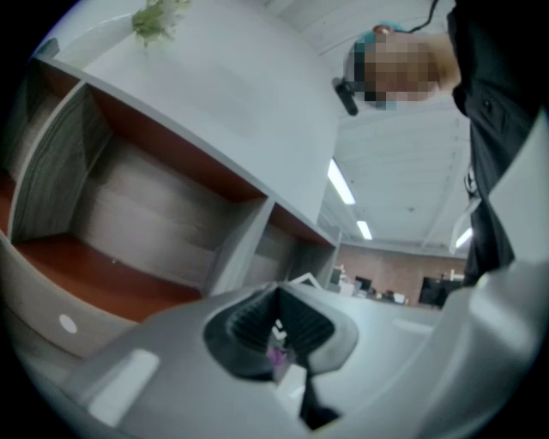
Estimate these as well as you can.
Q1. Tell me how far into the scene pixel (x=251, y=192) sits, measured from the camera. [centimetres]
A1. Depth: 18.7 cm.

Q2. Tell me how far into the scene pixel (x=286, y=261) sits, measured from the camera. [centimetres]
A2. Depth: 39.4 cm.

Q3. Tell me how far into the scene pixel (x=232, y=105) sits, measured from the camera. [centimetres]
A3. Depth: 25.5 cm.

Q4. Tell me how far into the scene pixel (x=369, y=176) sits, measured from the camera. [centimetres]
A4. Depth: 185.5 cm.

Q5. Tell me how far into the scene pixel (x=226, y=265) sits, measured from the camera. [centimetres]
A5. Depth: 18.3 cm.

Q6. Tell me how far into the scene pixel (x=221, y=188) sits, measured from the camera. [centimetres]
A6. Depth: 20.8 cm.

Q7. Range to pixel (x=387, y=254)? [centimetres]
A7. About 364.7 cm from the camera.

